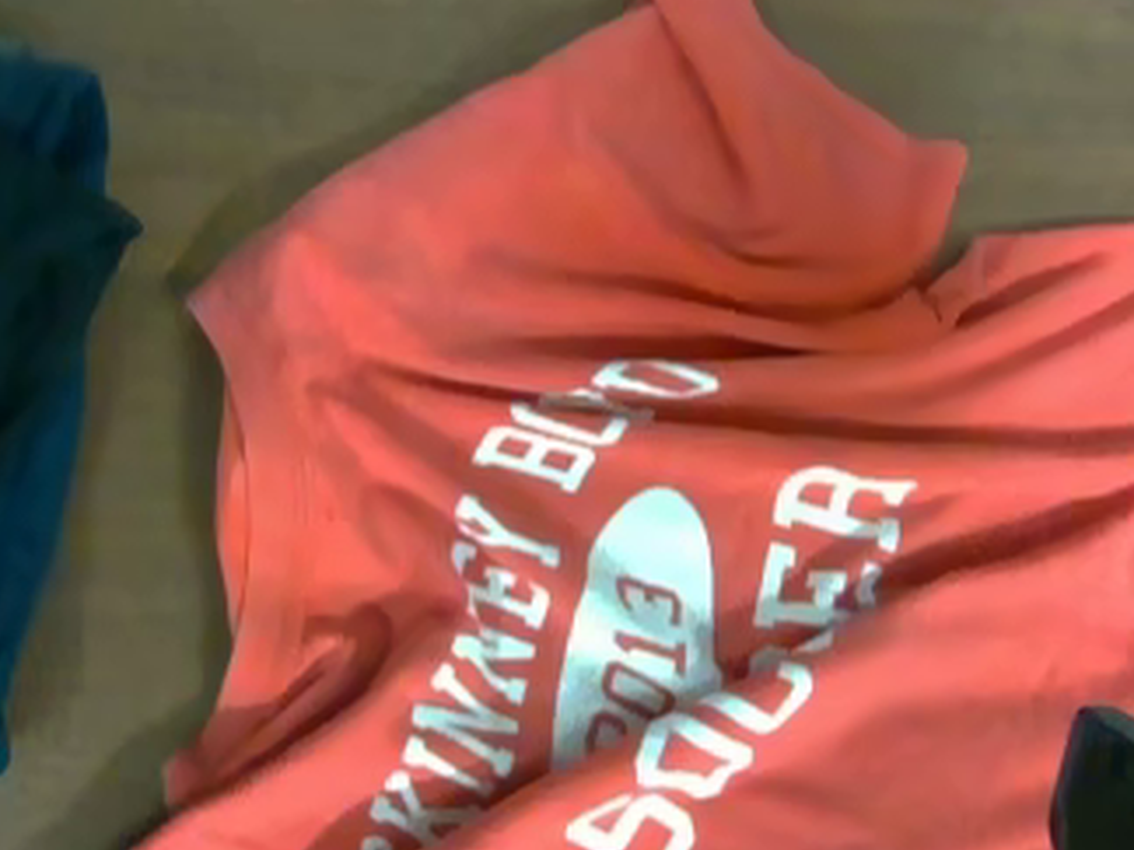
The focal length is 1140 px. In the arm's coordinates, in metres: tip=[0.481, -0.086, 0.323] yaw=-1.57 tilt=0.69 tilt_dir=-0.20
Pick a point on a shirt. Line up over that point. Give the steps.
Shirt: at (796, 582)
Going straight down, the gripper lands at: (368, 658)
Gap right in the picture ≈ 0.163 m
Gap up in the picture ≈ 0.029 m
Picture right, in the arm's axes = (cos(yaw), sin(yaw)) = (cos(-1.57), sin(-1.57)) = (0.001, -1.000)
Picture up, in the arm's axes = (-sin(yaw), cos(yaw)) = (1.000, 0.001)
Move = gap right × picture right + gap up × picture up = 0.163 × (0.001, -1.000) + 0.029 × (1.000, 0.001) = (0.029, -0.163) m
New position = tip + move = (0.481, -0.086) + (0.029, -0.163) = (0.510, -0.249) m
Distance to move = √(0.029² + (-0.163)²) = 0.166 m
Lined up already (within 0.02 m)? 0.166 ≥ 0.02, so no
